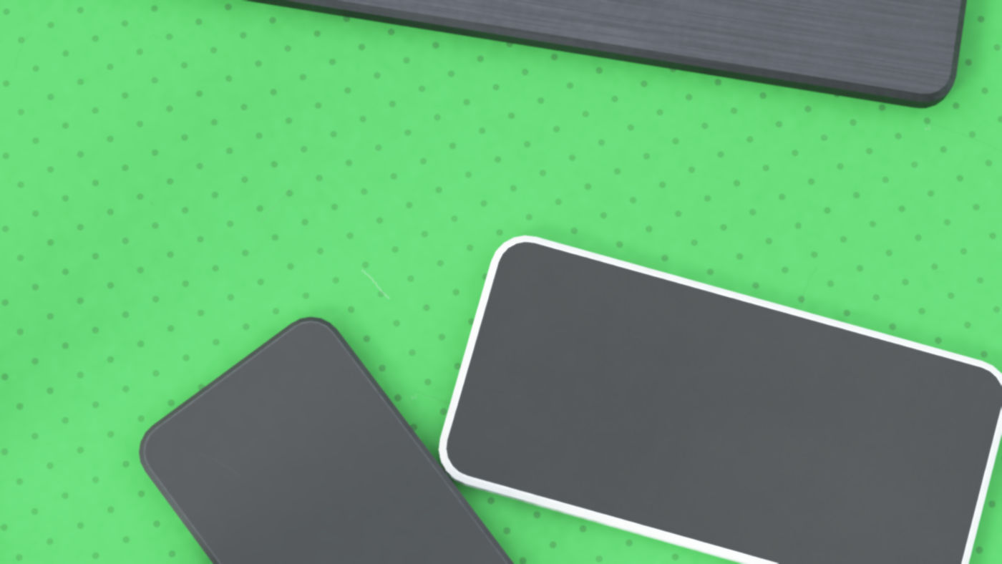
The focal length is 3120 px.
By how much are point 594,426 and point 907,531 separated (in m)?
0.095

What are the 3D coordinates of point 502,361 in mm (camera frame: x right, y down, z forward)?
(1, 23, 903)

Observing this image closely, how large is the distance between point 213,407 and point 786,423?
16.5cm

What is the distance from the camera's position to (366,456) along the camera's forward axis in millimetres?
898

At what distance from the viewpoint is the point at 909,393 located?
2.959 ft

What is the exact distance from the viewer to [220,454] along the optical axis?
2.944 ft

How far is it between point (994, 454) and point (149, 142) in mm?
264

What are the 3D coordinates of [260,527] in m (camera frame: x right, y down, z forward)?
(-0.069, 0.070, 0.894)

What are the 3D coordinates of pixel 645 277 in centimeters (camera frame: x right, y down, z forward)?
(4.2, -0.1, 90.8)

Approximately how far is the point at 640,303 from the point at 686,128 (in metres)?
0.057

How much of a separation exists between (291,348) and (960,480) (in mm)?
197

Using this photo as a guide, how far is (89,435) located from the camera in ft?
2.974

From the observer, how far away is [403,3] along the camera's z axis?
0.918 meters

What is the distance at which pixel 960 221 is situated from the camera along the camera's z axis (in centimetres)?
92.0

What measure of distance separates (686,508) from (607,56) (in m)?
0.136

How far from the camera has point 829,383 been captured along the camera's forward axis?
90.2cm

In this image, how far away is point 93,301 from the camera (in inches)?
35.97

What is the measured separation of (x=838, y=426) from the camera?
2.953 feet
